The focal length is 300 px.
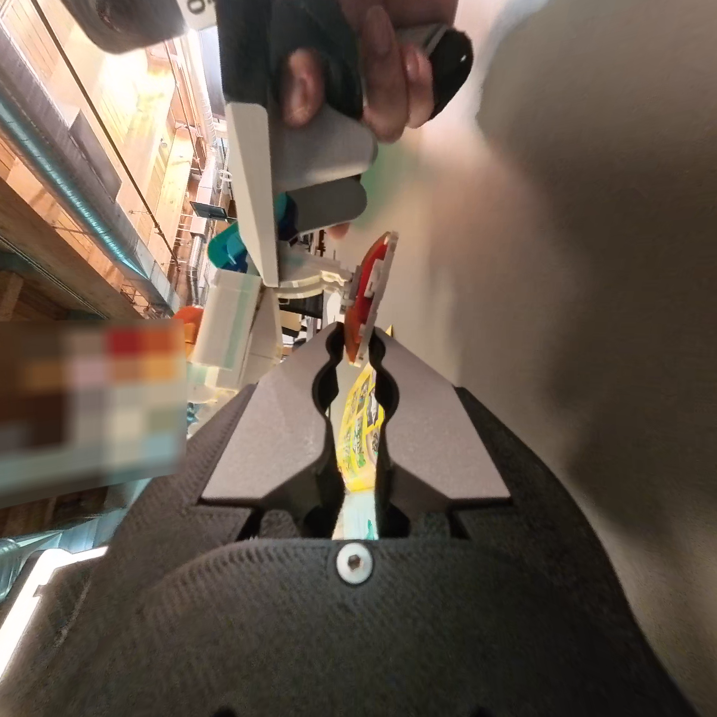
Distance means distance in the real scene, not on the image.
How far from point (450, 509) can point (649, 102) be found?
0.112 metres

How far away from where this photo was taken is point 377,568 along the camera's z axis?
50 mm

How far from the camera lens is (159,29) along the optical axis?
0.515 ft

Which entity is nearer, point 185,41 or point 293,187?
point 293,187

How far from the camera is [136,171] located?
420.7 cm

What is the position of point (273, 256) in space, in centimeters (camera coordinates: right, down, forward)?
(-3.4, -4.1, 12.2)

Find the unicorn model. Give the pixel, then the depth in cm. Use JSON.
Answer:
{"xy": [310, 271], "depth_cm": 13.3}

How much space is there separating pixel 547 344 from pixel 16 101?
3.201 metres

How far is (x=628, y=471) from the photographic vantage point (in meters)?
0.075

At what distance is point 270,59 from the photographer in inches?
4.36

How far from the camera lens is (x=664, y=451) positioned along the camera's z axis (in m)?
0.068

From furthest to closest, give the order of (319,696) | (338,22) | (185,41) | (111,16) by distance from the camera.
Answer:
1. (185,41)
2. (111,16)
3. (338,22)
4. (319,696)

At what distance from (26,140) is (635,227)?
131.31 inches

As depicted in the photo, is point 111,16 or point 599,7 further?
point 111,16

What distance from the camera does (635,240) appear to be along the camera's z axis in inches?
3.05

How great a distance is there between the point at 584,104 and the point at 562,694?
14.2 cm

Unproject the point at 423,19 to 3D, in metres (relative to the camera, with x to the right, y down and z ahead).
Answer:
(0.031, -0.163, 0.145)

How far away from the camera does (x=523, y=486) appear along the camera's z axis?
6.7cm
